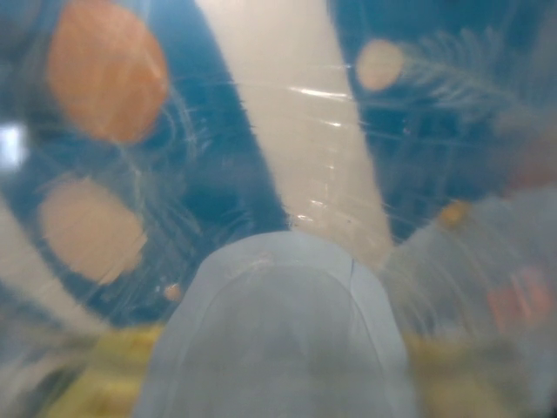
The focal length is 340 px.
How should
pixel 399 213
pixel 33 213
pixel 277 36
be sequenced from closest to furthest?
pixel 277 36
pixel 399 213
pixel 33 213

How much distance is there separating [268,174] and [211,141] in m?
0.08

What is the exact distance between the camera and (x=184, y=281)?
534mm

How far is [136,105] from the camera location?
419 millimetres

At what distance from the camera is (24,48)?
40.5 cm

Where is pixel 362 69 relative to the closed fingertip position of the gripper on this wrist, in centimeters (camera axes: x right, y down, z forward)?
(9.1, -18.5, 27.4)

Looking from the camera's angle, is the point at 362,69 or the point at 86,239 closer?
the point at 362,69

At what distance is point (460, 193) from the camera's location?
1.357 ft

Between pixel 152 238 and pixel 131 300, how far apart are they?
5.45 inches

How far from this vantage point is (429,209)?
42.9 centimetres

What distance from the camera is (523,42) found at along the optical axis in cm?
33.9

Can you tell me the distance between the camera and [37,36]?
397mm

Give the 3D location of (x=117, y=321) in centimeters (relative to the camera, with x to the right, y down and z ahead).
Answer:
(-27.9, 19.8, 59.6)

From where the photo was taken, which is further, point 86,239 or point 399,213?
point 86,239

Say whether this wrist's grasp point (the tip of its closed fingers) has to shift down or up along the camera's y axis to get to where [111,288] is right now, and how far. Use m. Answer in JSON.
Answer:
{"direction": "down", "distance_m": 0.098}

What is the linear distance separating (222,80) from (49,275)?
1.468 ft

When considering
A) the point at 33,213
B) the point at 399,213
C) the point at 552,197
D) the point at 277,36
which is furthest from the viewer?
the point at 33,213

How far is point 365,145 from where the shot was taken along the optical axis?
0.40 m

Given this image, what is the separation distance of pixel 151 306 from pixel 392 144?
1.478ft

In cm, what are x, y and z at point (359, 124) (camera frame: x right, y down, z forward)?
(9.6, -9.7, 39.4)

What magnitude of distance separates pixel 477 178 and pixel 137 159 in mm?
427

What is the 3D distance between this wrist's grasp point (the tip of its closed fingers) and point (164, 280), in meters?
0.49

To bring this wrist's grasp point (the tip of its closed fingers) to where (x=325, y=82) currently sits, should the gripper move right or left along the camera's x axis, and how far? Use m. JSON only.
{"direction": "right", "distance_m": 0.053}

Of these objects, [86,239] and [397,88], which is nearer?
[397,88]

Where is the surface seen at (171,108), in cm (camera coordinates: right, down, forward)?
(-12.9, -12.2, 41.4)

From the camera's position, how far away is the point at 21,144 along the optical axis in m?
0.46

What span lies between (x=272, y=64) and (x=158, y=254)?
321 millimetres
